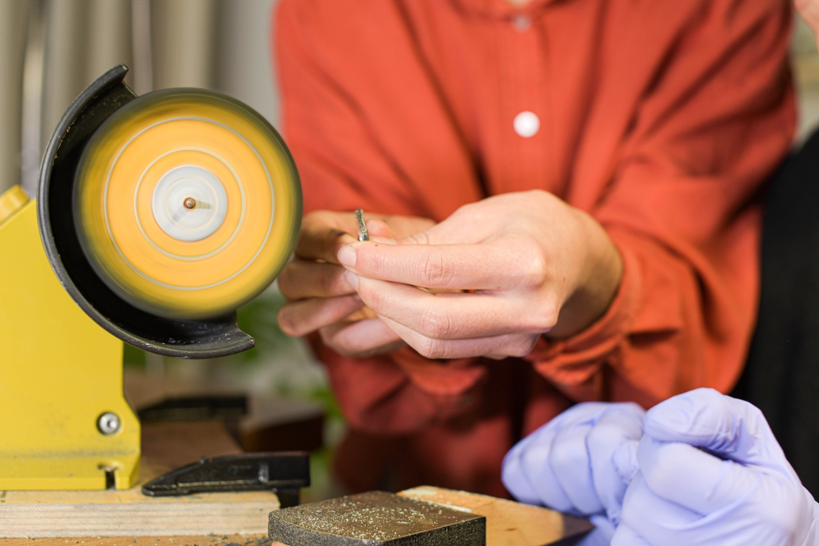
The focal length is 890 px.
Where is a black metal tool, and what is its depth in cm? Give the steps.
Location: (239, 476)
Edge pixels: (142, 485), (308, 471)
Span in the image = √((308 - 142)² + (485 - 471)²) = 167 px
Real span ≈ 9.1 cm
Distance = focal length · real span / span in the image = 890 · 9.1 / 167 = 48.5 cm
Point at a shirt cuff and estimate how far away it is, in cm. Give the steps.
Location: (591, 341)
Edge pixels: (555, 385), (639, 268)
Span in the image = √((639 - 555)² + (385 - 268)²) = 144 px
Real span ≈ 9.3 cm
Distance = focal length · real span / span in the image = 890 · 9.3 / 144 = 57.5 cm
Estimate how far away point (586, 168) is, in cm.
67.5
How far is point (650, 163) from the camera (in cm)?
65.3
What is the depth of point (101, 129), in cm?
41.6
